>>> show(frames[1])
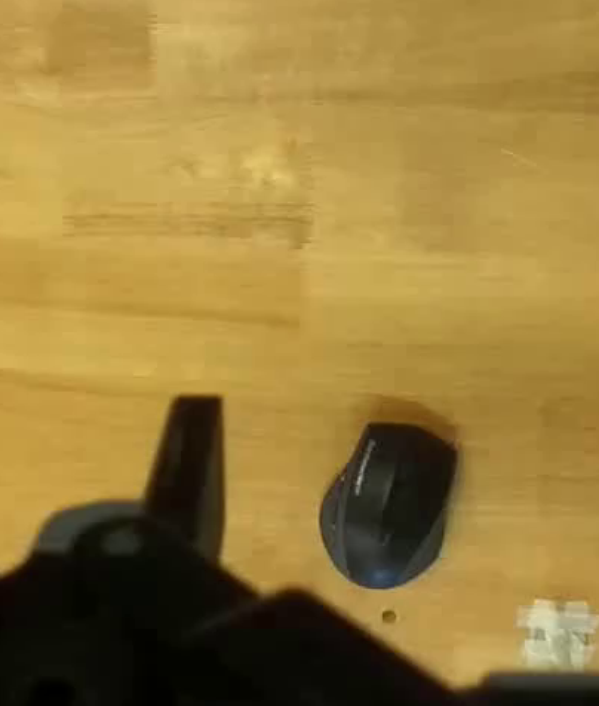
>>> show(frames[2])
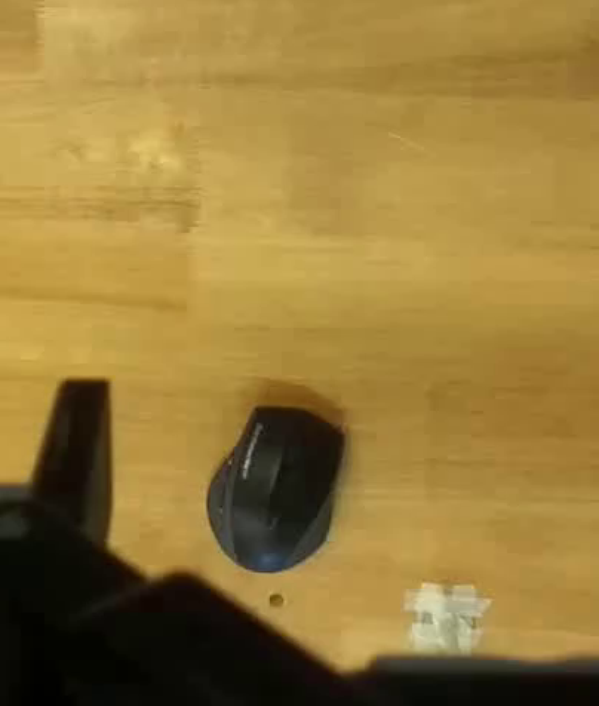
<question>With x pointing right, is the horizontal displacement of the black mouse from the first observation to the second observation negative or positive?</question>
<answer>negative</answer>
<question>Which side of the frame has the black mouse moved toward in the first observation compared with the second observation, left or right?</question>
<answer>right</answer>
